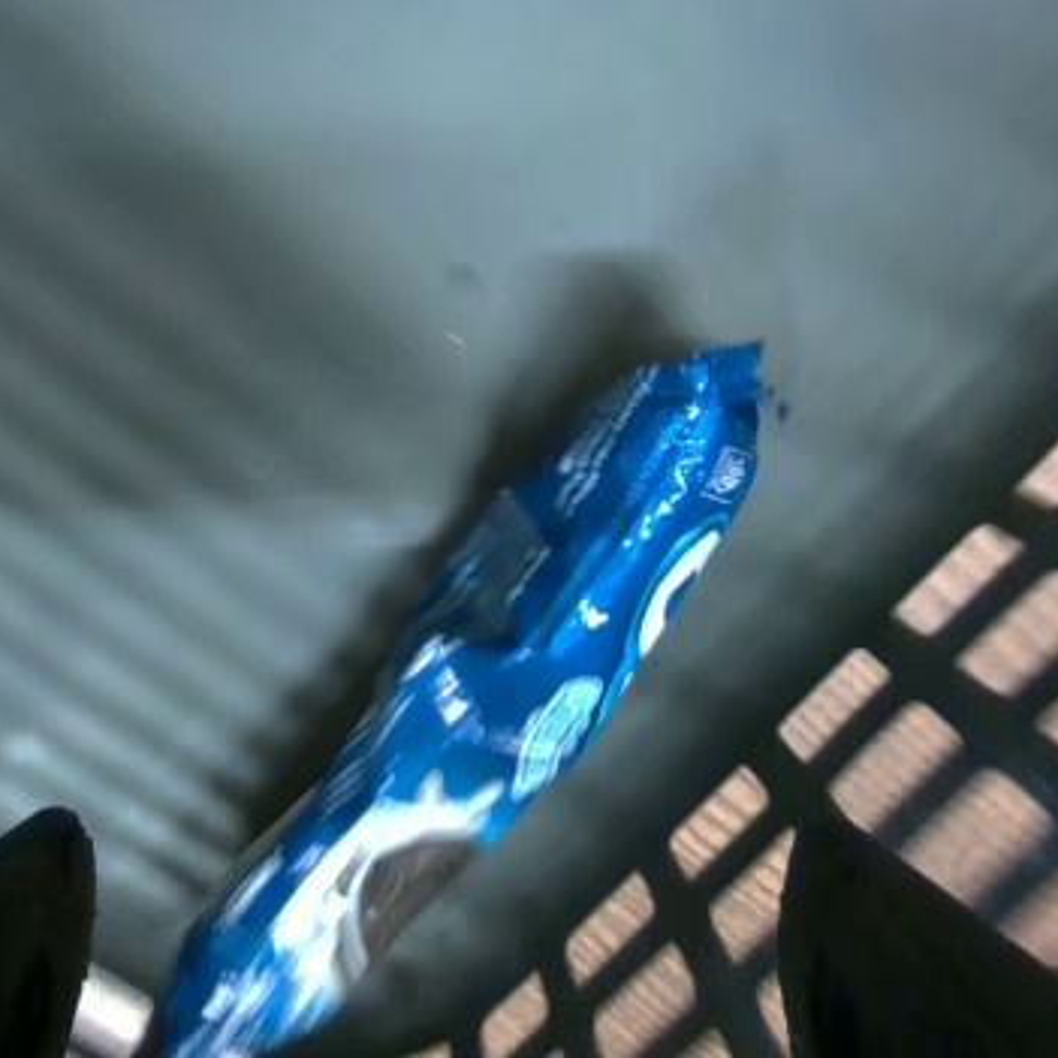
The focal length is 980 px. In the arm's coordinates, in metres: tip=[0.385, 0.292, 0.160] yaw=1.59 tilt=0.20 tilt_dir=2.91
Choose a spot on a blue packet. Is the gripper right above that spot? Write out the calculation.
Blue packet: at (550, 604)
Spot straight below the gripper: (389, 514)
Offset right in the picture ≈ 0.028 m
Offset up in the picture ≈ -0.004 m
Picture right, in the arm's axes = (cos(yaw), sin(yaw)) = (cos(1.59), sin(1.59)) = (-0.019, 1.000)
Picture up, in the arm's axes = (-sin(yaw), cos(yaw)) = (-1.000, -0.019)
Move = offset right · picture right + offset up · picture up = 0.028 · (-0.019, 1.000) + (-0.004) · (-1.000, -0.019) = (0.003, 0.028) m
Target = tip + move = (0.385, 0.292) + (0.003, 0.028) = (0.388, 0.320) m
Distance to move = √(0.003² + 0.028²) = 0.028 m
Lined up (within 0.02 m)? 0.028 ≥ 0.02, so no
